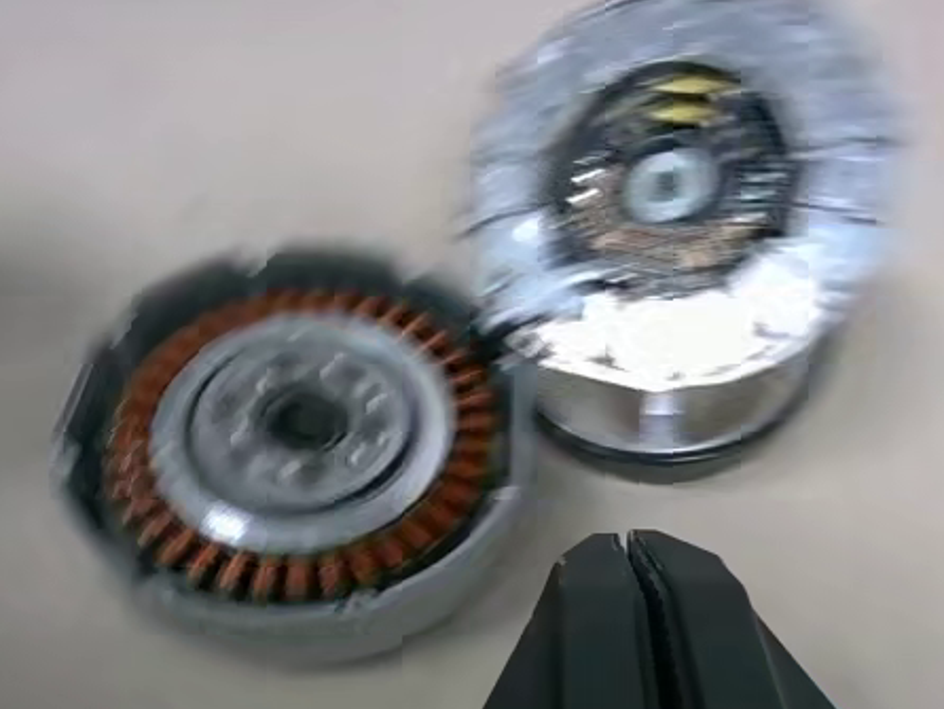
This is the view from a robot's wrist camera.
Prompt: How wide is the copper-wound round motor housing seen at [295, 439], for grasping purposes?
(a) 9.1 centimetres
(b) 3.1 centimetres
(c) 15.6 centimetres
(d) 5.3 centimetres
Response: a

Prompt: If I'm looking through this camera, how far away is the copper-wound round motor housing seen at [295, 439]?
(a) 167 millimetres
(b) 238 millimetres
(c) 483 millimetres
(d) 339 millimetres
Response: a

